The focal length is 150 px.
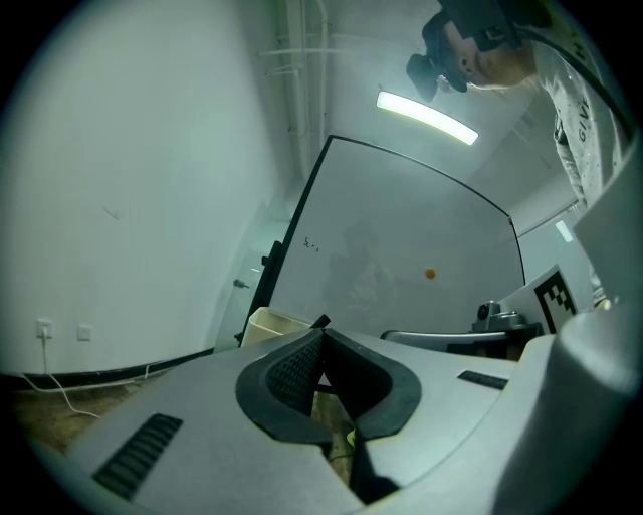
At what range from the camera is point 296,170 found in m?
2.863

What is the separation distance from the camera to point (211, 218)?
131.5 cm

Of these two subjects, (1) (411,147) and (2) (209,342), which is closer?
(2) (209,342)

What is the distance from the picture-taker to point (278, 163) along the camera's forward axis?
88.65 inches

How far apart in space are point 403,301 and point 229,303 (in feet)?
7.022

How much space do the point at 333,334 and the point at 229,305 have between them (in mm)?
2249

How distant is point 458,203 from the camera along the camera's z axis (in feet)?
1.783

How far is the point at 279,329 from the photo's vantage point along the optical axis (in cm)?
29.9

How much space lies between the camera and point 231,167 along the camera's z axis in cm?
136.3

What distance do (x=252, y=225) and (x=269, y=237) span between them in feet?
1.289

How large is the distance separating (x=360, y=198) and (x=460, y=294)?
0.486 metres

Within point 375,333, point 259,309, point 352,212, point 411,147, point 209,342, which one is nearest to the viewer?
point 259,309

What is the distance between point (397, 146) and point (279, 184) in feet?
7.148

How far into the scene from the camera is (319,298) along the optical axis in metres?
0.381

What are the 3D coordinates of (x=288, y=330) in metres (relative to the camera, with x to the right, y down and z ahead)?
(-0.069, 0.158, 0.300)

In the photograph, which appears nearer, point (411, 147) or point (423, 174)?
point (423, 174)

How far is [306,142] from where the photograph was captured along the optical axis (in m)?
2.228

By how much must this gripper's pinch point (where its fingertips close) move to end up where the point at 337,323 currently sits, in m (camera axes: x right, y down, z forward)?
(0.032, 0.116, 0.253)

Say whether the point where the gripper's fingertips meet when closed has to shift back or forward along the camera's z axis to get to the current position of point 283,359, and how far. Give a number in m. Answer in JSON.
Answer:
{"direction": "back", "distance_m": 0.042}

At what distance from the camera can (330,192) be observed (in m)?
0.493

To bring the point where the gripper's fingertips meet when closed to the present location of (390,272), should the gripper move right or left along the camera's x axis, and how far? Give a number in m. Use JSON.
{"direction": "right", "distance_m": 0.192}

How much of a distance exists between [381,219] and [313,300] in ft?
1.082

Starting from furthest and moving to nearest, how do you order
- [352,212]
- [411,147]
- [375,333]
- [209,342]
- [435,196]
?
[411,147]
[209,342]
[435,196]
[352,212]
[375,333]

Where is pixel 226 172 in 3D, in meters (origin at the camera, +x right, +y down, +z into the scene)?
(-0.989, -0.875, 1.320)

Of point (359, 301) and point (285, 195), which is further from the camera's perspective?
point (285, 195)

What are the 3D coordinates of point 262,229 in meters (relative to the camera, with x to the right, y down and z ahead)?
(-0.941, -0.424, 2.332)

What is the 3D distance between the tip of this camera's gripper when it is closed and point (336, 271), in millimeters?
299
